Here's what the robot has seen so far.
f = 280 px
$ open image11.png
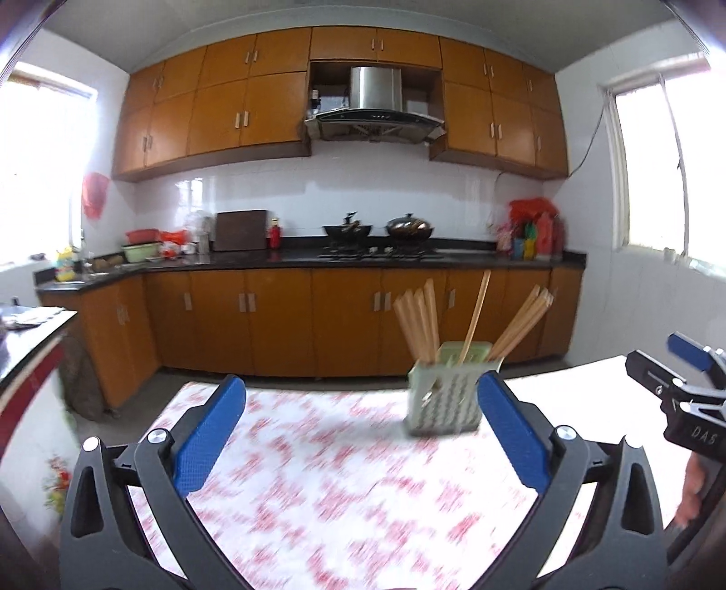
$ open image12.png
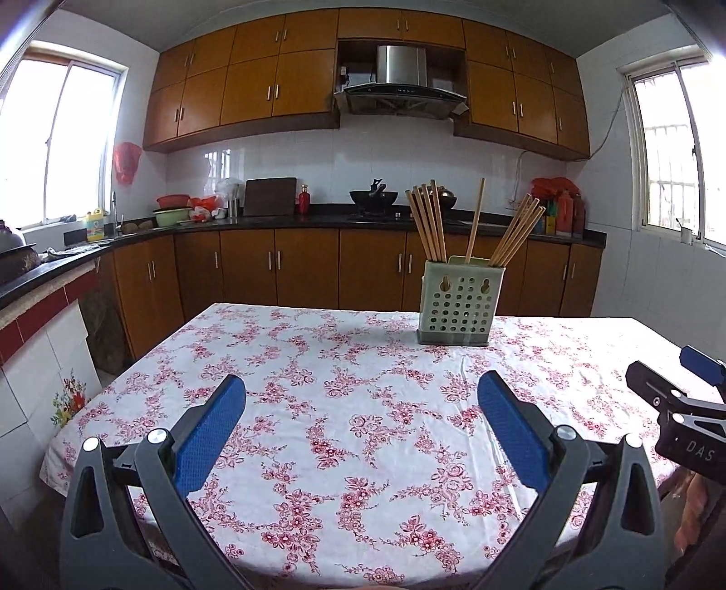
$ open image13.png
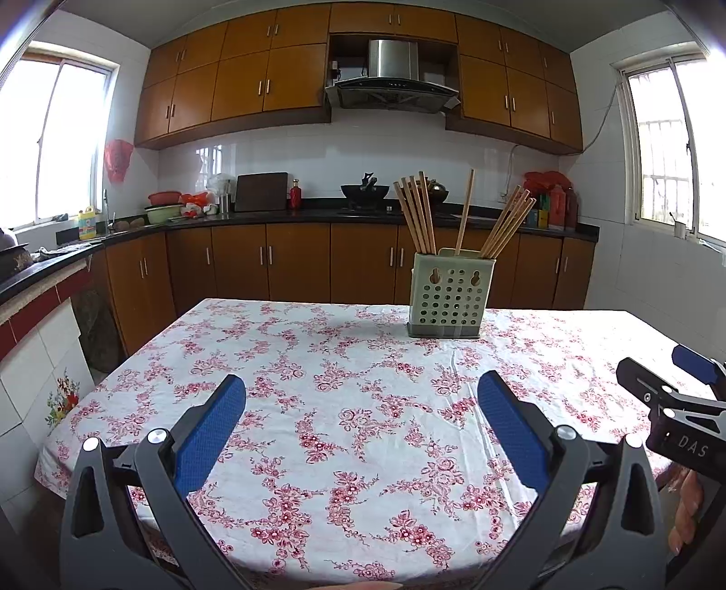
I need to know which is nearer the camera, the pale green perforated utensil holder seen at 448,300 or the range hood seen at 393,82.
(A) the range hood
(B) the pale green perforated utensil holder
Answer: (B)
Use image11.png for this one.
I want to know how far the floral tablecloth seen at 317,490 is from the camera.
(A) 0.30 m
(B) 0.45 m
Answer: (A)
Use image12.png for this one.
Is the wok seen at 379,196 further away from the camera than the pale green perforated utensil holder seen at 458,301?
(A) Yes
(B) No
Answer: (A)
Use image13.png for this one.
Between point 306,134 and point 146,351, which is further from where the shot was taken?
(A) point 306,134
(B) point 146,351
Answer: (A)
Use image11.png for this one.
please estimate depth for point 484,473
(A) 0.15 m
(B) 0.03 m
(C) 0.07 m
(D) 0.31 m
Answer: (D)
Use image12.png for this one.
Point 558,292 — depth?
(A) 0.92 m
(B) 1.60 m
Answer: (B)
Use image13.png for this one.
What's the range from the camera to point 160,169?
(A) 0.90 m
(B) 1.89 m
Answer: (B)
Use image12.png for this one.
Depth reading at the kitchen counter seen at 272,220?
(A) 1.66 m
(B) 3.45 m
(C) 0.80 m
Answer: (A)
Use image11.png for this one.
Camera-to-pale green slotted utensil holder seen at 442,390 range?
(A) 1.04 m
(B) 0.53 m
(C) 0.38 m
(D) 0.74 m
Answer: (C)
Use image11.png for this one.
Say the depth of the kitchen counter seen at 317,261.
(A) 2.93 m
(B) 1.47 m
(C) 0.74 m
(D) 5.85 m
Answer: (B)
